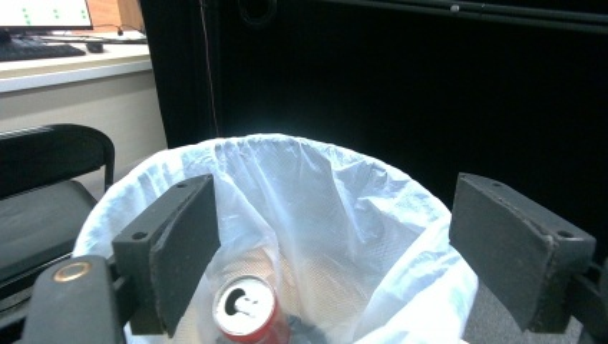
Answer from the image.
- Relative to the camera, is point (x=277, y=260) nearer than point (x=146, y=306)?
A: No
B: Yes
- A: No
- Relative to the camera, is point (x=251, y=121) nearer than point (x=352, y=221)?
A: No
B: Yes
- A: No
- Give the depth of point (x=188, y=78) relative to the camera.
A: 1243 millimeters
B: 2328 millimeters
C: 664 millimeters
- A: 1243 millimeters
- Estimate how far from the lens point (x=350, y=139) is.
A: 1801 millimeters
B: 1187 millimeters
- B: 1187 millimeters
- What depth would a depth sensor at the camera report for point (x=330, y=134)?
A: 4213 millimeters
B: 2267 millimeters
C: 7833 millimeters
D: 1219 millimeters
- D: 1219 millimeters
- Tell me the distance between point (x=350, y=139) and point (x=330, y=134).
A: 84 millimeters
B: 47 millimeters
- A: 84 millimeters
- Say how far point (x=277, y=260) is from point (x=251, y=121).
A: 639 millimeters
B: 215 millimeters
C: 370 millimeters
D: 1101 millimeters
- D: 1101 millimeters
